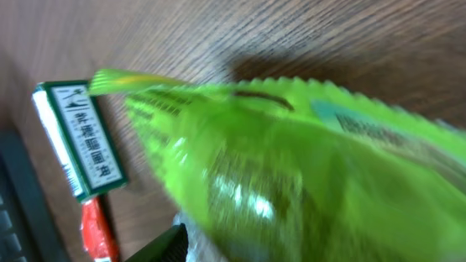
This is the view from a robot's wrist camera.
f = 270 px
Query: Taking x to grow rightward, would the offset dx = x_centre - x_object for the red packet at (97, 239) be negative or positive?
Result: positive
Query: To approach the narrow green box at (68, 109), should a gripper at the image's centre head right or left in the picture?
Result: left
Query: If I poke the narrow green box at (68, 109) on its left side, will it slide toward the centre of the photo?
Result: yes
